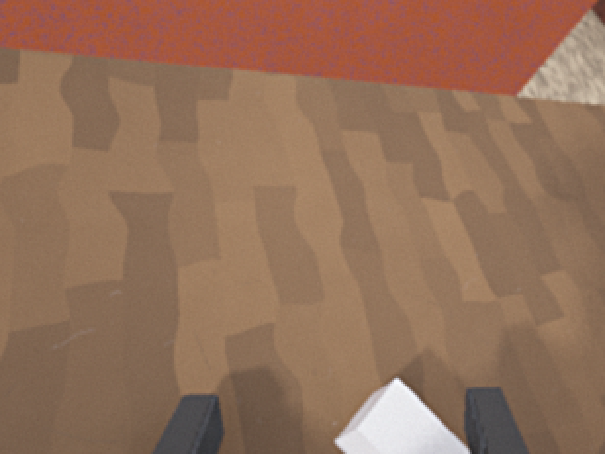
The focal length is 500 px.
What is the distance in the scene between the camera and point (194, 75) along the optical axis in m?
0.251

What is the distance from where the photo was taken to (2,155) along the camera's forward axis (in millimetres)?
203

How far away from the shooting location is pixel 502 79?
792 mm

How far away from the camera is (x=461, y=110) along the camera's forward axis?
0.298m

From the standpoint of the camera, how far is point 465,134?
0.943ft

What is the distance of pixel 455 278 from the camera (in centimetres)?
22.9

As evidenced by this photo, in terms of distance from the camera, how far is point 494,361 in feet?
0.695
